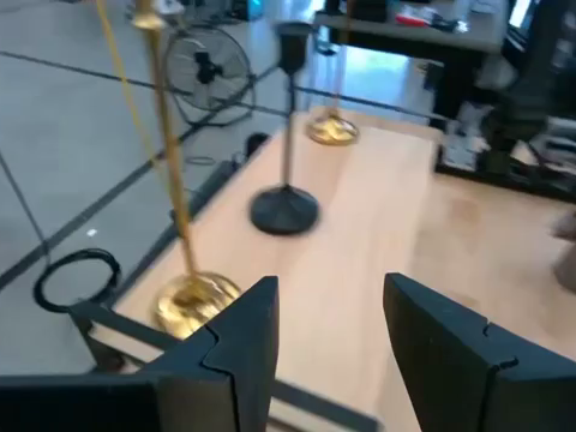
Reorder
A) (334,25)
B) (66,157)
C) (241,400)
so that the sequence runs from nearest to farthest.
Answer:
(241,400)
(334,25)
(66,157)

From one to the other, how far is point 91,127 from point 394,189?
8.495ft

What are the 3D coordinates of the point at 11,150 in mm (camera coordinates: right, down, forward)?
(-1638, -388, 2302)

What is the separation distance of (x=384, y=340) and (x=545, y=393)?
242mm

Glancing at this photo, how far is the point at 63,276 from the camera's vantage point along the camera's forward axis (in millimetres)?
1527

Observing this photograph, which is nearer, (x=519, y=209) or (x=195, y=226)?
(x=195, y=226)

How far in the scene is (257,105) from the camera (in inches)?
111.64

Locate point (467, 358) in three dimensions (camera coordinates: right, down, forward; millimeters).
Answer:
(30, 24, 64)

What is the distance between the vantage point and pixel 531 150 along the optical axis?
2.300ft

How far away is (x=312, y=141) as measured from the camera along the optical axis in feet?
1.609

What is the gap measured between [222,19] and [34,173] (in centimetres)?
281.5

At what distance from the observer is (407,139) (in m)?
0.504

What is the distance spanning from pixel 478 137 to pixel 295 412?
28.30 inches

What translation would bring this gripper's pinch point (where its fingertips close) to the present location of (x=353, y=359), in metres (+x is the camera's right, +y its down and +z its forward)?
(0.033, 0.078, 0.154)

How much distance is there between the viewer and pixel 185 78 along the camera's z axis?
250.2cm

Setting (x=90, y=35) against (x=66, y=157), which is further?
(x=90, y=35)

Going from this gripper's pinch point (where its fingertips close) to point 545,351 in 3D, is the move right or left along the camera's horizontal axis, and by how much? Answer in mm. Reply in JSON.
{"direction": "right", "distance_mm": 31}

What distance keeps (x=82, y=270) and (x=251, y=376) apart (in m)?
1.704

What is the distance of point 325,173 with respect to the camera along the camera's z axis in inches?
17.16

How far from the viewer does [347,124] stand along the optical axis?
50.8 centimetres

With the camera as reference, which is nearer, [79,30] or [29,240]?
[29,240]

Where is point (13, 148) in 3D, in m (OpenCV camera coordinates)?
(-1.632, -0.404, 2.313)

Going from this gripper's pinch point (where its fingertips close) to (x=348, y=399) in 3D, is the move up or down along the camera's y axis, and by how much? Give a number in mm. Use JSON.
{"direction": "down", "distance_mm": 95}

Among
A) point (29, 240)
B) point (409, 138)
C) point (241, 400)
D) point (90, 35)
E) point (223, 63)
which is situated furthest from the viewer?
point (90, 35)

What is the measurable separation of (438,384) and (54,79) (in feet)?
12.134

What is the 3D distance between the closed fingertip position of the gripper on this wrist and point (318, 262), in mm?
223

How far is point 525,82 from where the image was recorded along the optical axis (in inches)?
23.04
